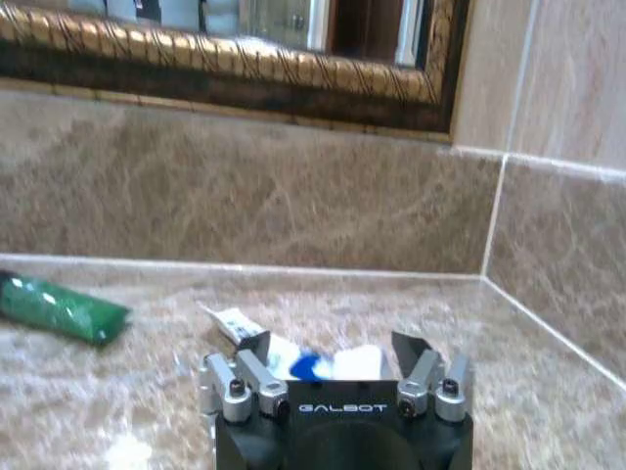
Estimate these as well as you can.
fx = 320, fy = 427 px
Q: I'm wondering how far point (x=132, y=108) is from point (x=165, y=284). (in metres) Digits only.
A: 0.136
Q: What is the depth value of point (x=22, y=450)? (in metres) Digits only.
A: 0.162
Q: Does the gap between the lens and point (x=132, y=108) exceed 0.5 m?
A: no
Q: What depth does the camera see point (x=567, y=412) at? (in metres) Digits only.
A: 0.224
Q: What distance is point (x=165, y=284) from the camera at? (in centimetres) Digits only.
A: 31.4
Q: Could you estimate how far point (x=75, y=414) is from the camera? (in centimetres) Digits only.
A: 18.3
